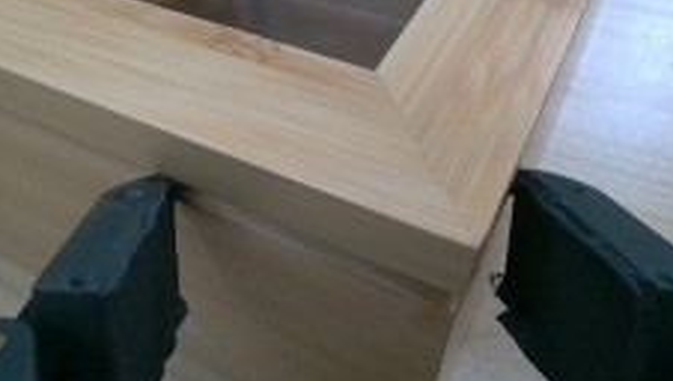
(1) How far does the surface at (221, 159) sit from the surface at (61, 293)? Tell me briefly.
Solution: Measured point to point, the surface at (61, 293) and the surface at (221, 159) are 2.5 centimeters apart.
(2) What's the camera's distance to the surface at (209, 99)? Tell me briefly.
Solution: The depth of the surface at (209, 99) is 8.4 centimeters.
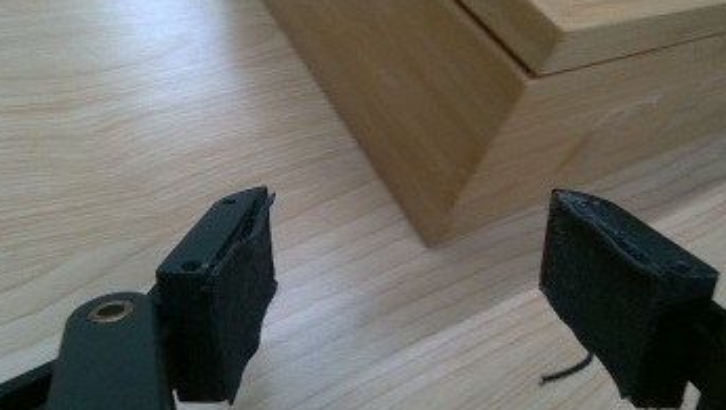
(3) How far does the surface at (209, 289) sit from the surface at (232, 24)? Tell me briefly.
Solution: Measured point to point, the surface at (232, 24) and the surface at (209, 289) are 18.3 centimeters apart.
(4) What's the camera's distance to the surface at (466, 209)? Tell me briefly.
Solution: The depth of the surface at (466, 209) is 15.1 centimeters.
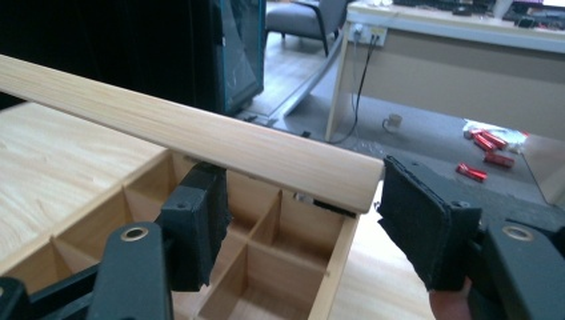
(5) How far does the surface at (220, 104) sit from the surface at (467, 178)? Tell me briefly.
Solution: Measured point to point, the surface at (467, 178) and the surface at (220, 104) are 142.3 centimeters apart.
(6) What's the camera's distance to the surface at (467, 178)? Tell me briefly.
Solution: The depth of the surface at (467, 178) is 159.5 centimeters.
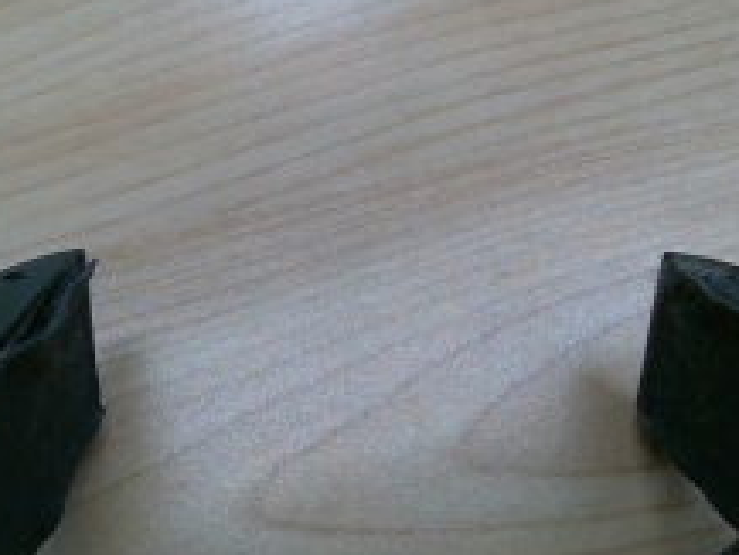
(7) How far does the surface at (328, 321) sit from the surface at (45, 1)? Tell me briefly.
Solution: Measured point to point, the surface at (45, 1) and the surface at (328, 321) are 8.7 centimeters apart.
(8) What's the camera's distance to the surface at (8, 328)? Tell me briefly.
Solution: The depth of the surface at (8, 328) is 7.2 centimeters.
